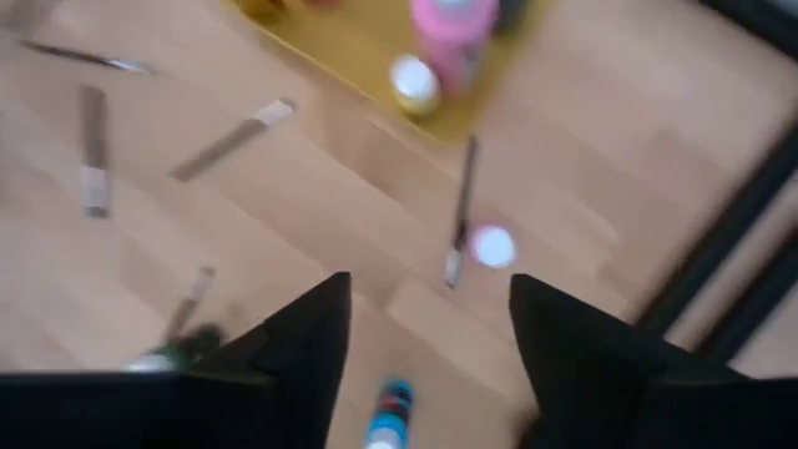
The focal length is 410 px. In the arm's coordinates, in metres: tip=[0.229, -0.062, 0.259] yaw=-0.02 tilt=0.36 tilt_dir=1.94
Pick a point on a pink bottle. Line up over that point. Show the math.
Pink bottle: pixel (453, 20)
Going straight down, the gripper lands at: (449, 234)
Gap right in the picture ≈ 0.003 m
Gap up in the picture ≈ 0.130 m
Picture right, in the arm's axes = (cos(yaw), sin(yaw)) = (cos(-0.02), sin(-0.02)) = (1.000, -0.020)
Picture up, in the arm's axes = (-sin(yaw), cos(yaw)) = (0.020, 1.000)
Move = gap right * picture right + gap up * picture up = 0.003 * (1.000, -0.020) + 0.130 * (0.020, 1.000) = (0.006, 0.130) m
New position = tip + move = (0.229, -0.062) + (0.006, 0.130) = (0.235, 0.068) m
Length of the move = sqrt(0.006^2 + 0.130^2) = 0.130 m
Lined up to begin with (within 0.02 m)? 0.130 >= 0.02, so no
